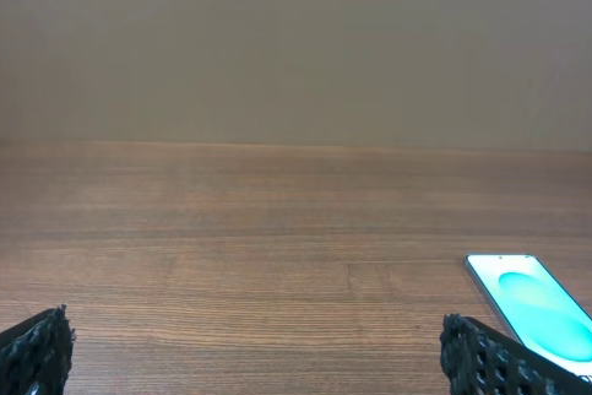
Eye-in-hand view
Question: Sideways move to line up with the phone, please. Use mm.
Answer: Right: 229 mm

